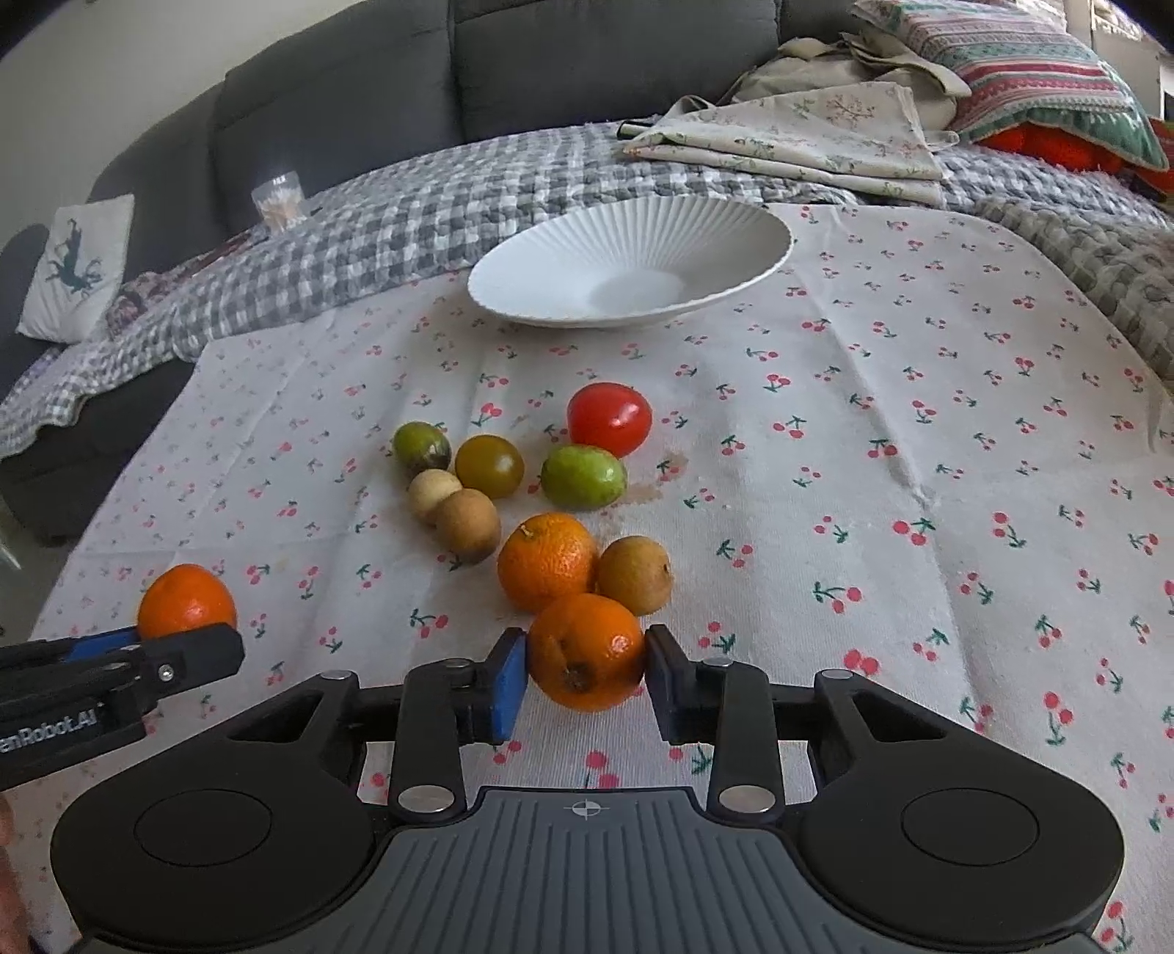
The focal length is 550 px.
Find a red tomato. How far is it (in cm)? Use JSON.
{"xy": [609, 415], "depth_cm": 23.5}
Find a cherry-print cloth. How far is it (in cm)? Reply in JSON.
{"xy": [902, 468], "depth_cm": 20.6}
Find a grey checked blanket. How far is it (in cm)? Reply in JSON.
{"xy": [425, 216], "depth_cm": 45.1}
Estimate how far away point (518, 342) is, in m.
0.34
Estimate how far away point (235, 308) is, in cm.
47.9
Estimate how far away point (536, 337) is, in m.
0.34
